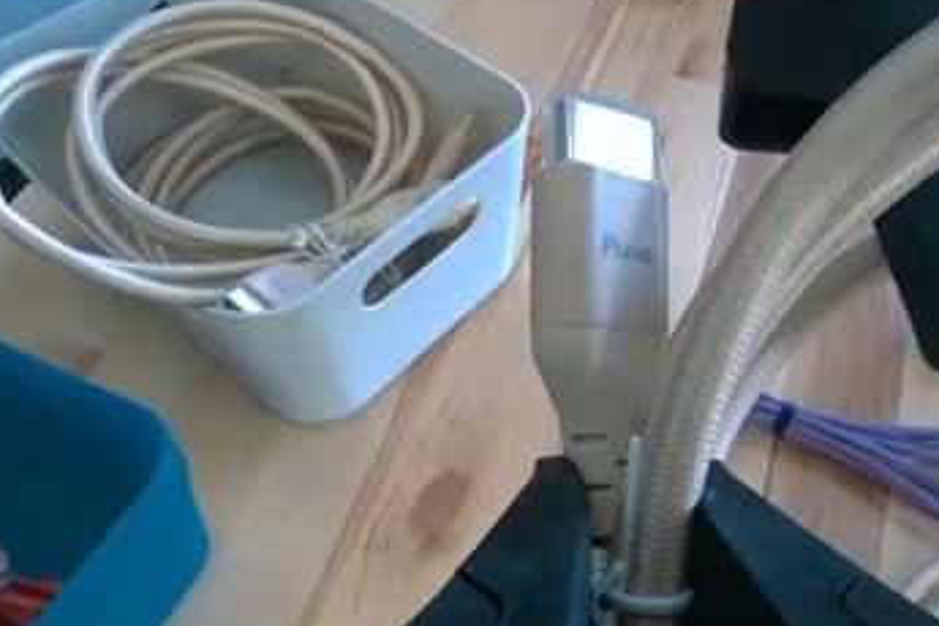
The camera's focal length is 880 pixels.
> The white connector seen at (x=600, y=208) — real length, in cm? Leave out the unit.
5.0
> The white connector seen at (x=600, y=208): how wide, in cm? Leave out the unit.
1.5
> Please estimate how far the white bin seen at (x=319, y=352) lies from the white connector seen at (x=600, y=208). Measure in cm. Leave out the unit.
22.6
